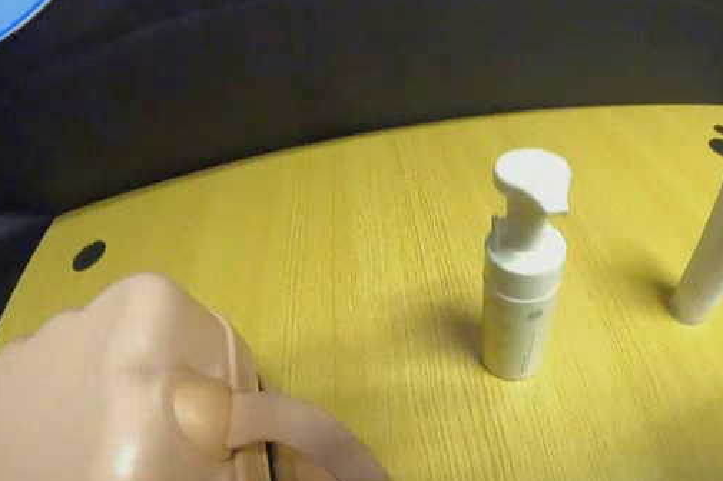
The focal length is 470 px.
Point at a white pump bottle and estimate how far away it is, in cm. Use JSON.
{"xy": [523, 271], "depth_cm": 23.5}
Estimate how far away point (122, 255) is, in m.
0.470
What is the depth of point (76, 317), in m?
0.158
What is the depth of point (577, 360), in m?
0.332
